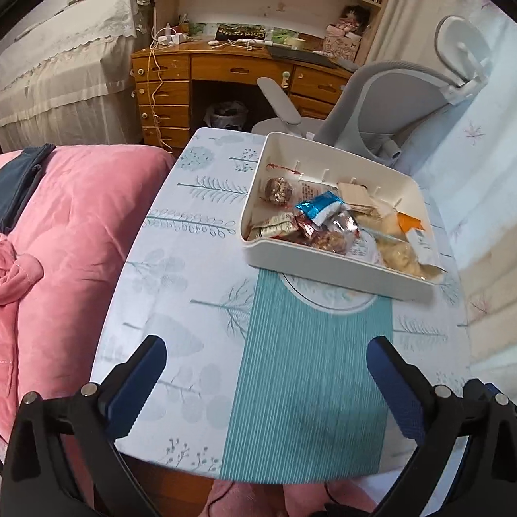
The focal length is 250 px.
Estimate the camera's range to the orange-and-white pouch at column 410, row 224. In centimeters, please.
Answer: ~36.6 cm.
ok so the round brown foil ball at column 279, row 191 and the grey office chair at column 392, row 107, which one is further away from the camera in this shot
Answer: The grey office chair.
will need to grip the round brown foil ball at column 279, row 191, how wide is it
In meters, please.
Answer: ~0.049 m.
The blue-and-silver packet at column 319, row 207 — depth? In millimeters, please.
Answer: ~335 mm.
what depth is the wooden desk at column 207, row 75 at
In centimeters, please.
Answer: ~90.5 cm.
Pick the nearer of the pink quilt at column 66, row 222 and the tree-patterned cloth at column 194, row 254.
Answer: The tree-patterned cloth.
